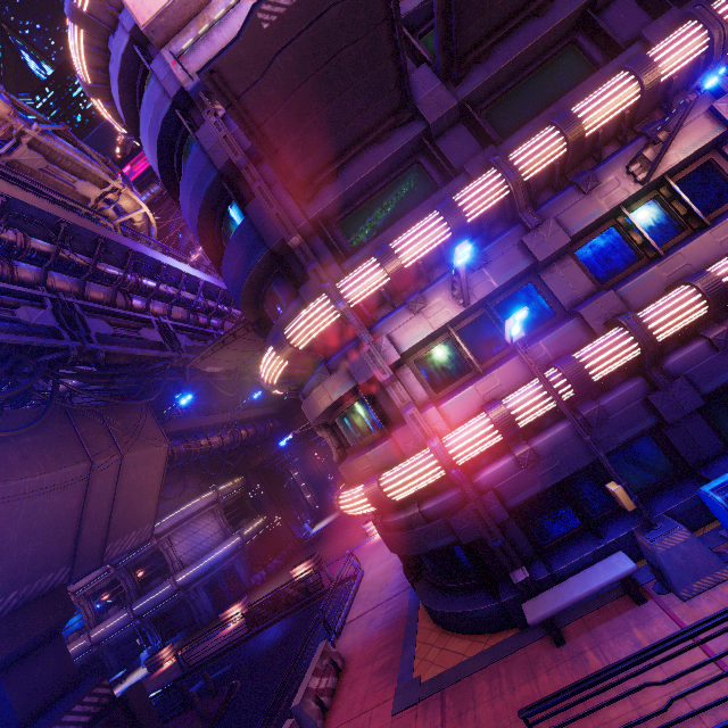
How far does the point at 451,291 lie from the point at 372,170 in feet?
13.4

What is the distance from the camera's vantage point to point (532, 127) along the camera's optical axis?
30.4ft

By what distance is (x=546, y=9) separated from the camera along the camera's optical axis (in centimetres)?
928

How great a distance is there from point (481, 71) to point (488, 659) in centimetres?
1455

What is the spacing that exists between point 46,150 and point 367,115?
53.7ft

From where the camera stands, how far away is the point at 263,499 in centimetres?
3809

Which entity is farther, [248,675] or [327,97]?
[248,675]

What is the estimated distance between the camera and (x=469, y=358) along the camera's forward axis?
378 inches

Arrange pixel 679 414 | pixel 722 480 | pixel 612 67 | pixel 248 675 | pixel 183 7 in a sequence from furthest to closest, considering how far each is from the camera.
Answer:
pixel 248 675 > pixel 183 7 > pixel 612 67 > pixel 679 414 > pixel 722 480

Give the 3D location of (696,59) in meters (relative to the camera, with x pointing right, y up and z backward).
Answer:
(7.44, 6.81, -8.14)

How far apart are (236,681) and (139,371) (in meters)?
14.6

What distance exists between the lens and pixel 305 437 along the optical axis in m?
41.2

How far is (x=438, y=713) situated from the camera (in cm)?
786

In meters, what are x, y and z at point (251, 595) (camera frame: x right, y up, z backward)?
(-8.99, -18.57, -29.20)

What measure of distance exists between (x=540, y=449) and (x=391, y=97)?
965 centimetres

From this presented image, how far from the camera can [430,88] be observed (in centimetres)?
971

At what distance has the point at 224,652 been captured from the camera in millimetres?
20781

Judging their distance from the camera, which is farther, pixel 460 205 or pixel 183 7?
pixel 183 7

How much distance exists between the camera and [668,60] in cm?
796

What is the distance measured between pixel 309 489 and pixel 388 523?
3994 centimetres

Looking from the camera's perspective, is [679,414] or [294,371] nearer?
[679,414]

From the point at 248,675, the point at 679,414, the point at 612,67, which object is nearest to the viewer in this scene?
the point at 679,414

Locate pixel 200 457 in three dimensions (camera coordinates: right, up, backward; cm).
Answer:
(-1128, -649, -2516)
